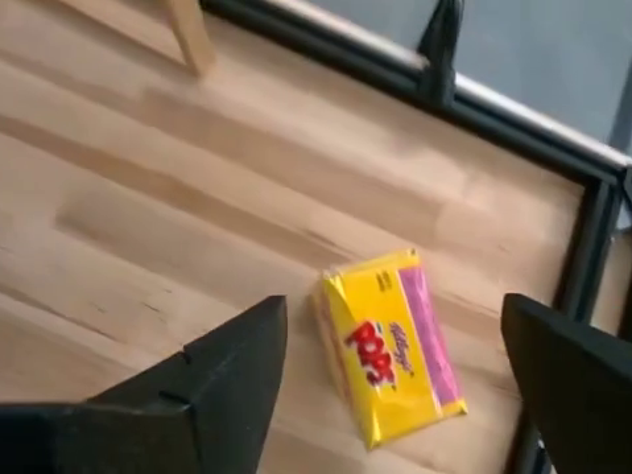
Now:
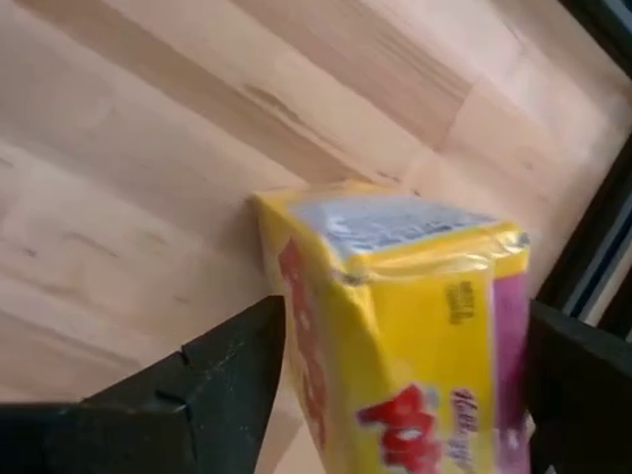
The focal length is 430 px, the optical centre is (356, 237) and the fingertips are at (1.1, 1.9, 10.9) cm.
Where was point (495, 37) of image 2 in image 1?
[449, 173]
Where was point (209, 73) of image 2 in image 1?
[279, 227]
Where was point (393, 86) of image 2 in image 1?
[389, 214]
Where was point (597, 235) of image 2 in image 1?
[568, 287]
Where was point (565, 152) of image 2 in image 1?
[526, 233]
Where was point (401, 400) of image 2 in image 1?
[363, 329]
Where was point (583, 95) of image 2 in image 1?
[530, 195]
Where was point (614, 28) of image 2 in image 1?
[532, 150]
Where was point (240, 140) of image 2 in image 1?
[300, 261]
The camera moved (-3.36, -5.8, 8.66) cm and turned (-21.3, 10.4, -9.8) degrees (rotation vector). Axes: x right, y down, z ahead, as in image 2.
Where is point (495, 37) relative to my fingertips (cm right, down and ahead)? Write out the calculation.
Match in image 1: (449, 173)
Lens distortion: small
Corrected for the turn = (449, 173) rotated by (21.3, -10.4, 9.8) degrees = (401, 9)
Shift in x = 401 - 495 = -94 px
Pixels from centre = 401 - 356 = 45 px
Depth = (focal length * move right - pixels from centre * move ahead) / shift = (430 * (-3.36) - 45 * 8.66) / (-94) = (-1444.8 - 389.7) / (-94) = -1834.5 / (-94) = 19.5 cm
Right of the camera = (x - centre x) * depth / focal length = (495 - 356) * 19.5 / 430 = 6.3 cm
Down from the camera = (y - centre y) * depth / focal length = (37 - 237) * 19.5 / 430 = -9.1 cm
From the fingertips = (right, down, depth) - fingertips = (6.3, -9.1, 19.5) - (1.1, 1.9, 10.9) = (5.2, -11.0, 8.6) cm
Between the fingers? no
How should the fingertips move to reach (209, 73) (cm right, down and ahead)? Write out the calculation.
Match in image 1: (279, 227)
Lens distortion: small
Corrected for the turn = (279, 227) rotated by (21.3, -10.4, 9.8) degrees = (201, 30)
Shift in y = 30 - 73 = -43 px
Pixels from centre = 30 - 237 = -207 px
Depth = (focal length * move down - pixels from centre * move ahead) / shift = (430 * (-5.8) - (-207) * 8.66) / (-43) = (-2494 - (-1792.62)) / (-43) = -701.38 / (-43) = 16.3 cm
Right of the camera = (x - centre x) * depth / focal length = (209 - 356) * 16.3 / 430 = -5.6 cm
Down from the camera = (y - centre y) * depth / focal length = (73 - 237) * 16.3 / 430 = -6.2 cm
From the fingertips = (right, down, depth) - fingertips = (-5.6, -6.2, 16.3) - (1.1, 1.9, 10.9) = (-6.7, -8.1, 5.4) cm
Between the fingers? no
